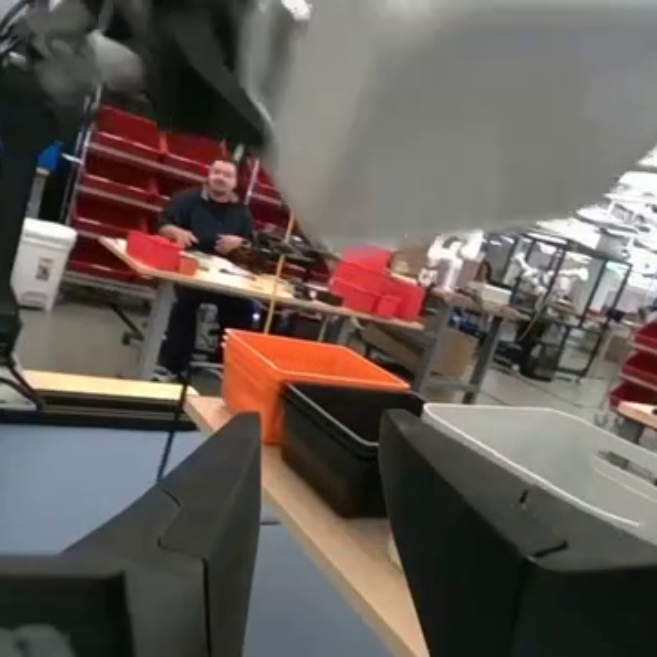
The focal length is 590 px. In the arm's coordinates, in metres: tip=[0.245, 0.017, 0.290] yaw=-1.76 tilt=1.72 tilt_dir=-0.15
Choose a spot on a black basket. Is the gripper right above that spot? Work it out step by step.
Black basket: at (325, 466)
Going straight down, the gripper lands: below the picture
Error right in the picture ≈ 0.066 m
Error up in the picture ≈ 0.284 m
Picture right, in the arm's axes = (cos(yaw), sin(yaw)) = (cos(-1.76), sin(-1.76)) = (-0.188, -0.982)
Picture up, in the arm's axes = (-sin(yaw), cos(yaw)) = (0.982, -0.188)
Move = error right × picture right + error up × picture up = 0.066 × (-0.188, -0.982) + 0.284 × (0.982, -0.188) = (0.266, -0.118) m
Target = tip + move = (0.245, 0.017) + (0.266, -0.118) = (0.511, -0.101) m
Length of the move = √(0.266² + (-0.118)²) = 0.291 m
Lined up (within 0.02 m)? 0.291 ≥ 0.02, so no
